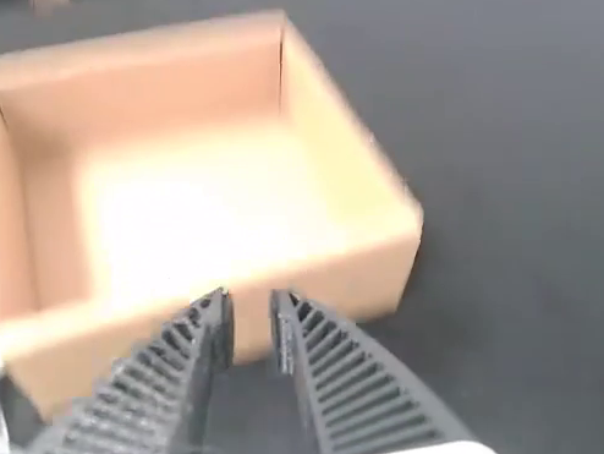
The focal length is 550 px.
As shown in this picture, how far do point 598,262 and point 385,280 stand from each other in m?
0.11

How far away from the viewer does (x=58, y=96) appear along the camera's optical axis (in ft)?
0.88

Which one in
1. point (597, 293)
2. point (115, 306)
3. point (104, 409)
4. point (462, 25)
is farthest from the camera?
point (462, 25)

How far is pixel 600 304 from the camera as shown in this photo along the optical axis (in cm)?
25.2

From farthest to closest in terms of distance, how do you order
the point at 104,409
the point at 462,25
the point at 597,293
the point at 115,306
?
1. the point at 462,25
2. the point at 597,293
3. the point at 115,306
4. the point at 104,409

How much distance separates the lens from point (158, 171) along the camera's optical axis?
11.38 inches

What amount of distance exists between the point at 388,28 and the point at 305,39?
60mm

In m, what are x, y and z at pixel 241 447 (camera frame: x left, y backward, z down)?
(0.022, -0.203, 0.080)

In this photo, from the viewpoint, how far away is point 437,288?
0.25 m

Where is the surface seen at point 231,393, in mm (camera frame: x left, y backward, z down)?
(27, -215, 64)

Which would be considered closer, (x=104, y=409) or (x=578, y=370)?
(x=104, y=409)

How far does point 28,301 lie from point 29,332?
50 mm

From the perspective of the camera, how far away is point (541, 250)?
26.9 cm

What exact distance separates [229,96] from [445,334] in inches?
6.88

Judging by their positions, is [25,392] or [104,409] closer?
[104,409]

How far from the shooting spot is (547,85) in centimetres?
35.3

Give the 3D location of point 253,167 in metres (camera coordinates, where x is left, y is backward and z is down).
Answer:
(0.026, -0.294, -0.032)

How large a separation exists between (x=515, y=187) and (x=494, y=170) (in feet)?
0.05

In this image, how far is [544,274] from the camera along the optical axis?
260mm

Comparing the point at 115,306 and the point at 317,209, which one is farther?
the point at 317,209

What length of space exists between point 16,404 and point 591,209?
276 mm

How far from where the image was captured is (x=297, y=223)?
0.27m

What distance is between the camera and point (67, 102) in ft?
0.89
